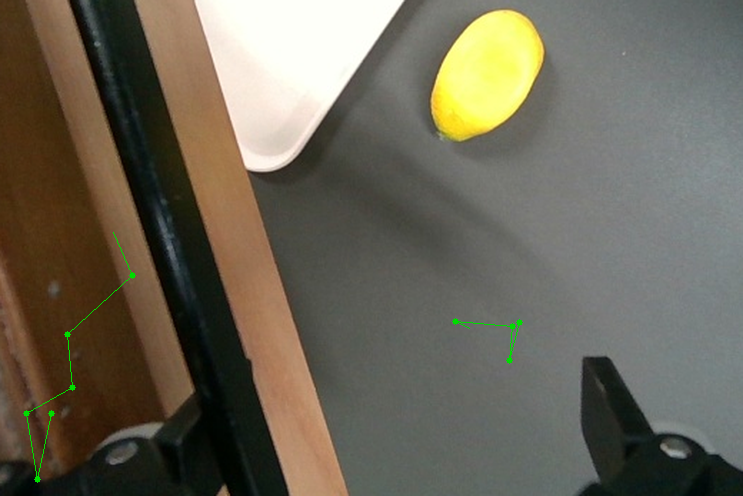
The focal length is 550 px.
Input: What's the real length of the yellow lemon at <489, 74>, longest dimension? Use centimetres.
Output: 8.7
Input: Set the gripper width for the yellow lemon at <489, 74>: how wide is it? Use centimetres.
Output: 5.3
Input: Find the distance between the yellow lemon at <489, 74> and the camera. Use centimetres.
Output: 32.0
